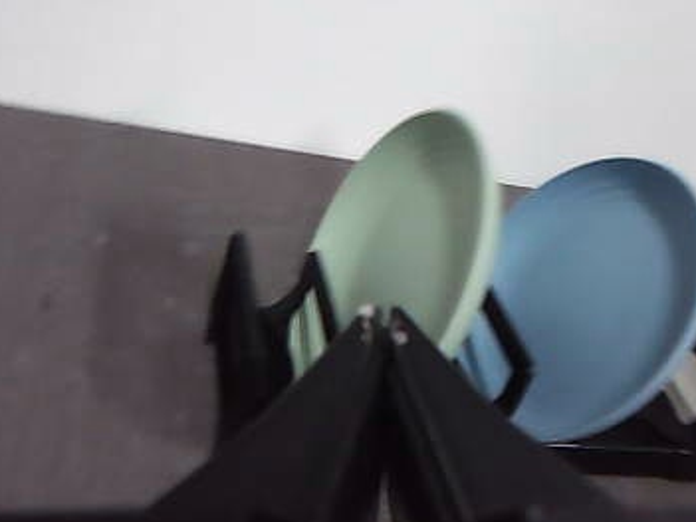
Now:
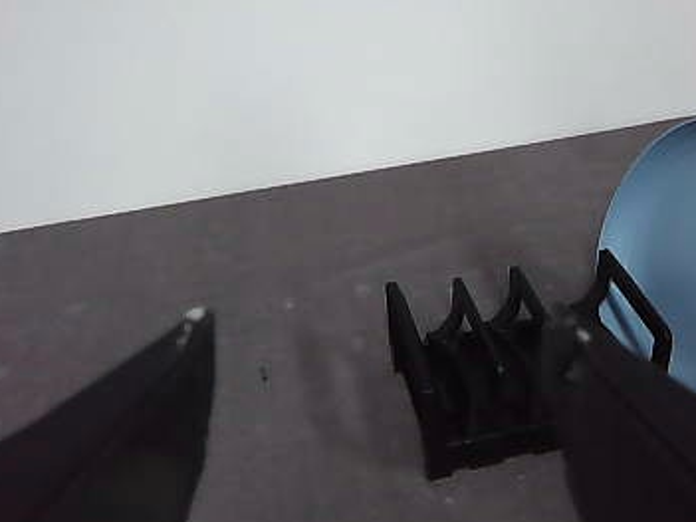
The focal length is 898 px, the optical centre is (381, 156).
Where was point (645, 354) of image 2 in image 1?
[489, 388]
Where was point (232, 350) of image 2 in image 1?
[17, 266]
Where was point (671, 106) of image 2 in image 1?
hidden
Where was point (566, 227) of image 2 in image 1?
hidden
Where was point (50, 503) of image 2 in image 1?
on the gripper
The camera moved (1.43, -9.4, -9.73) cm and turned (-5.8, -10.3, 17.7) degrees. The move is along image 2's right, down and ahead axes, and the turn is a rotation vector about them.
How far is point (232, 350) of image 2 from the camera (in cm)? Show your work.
Match in image 1: (17, 266)
Lens distortion: small
Corrected for the turn = (17, 266) rotated by (5.8, 10.3, -17.7) degrees = (228, 247)
Parallax in y = 247 - 350 = -103 px
Pixels from centre = 247 - 156 = 91 px
Depth = (focal length * move down - pixels from centre * move ahead) / parallax = (898 * (-9.4) - 91 * (-9.73)) / (-103) = (-8441.2 - (-885.43)) / (-103) = -7555.77 / (-103) = 73.4 cm
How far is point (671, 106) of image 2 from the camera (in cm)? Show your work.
Match in image 1: hidden, so can't triangulate
Estimated depth ~ 101.6 cm
